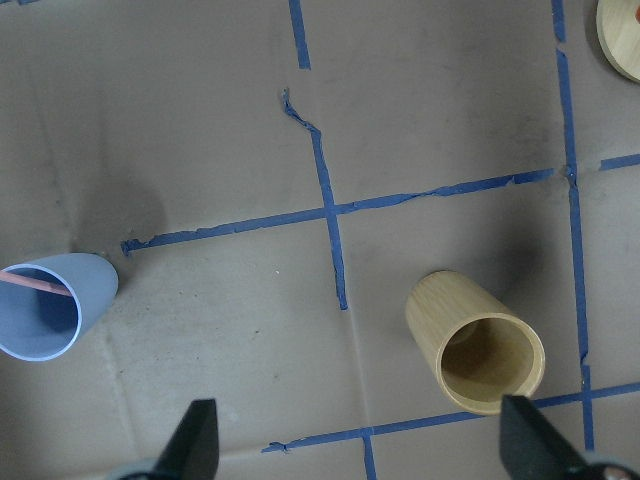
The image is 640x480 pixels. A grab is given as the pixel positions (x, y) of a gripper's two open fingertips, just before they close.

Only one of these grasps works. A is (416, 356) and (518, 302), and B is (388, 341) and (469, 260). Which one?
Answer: A

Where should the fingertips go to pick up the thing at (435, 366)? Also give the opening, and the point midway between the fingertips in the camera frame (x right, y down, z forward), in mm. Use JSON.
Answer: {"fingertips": [[431, 381], [522, 313]], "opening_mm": 90, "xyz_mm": [120, 88, 367]}

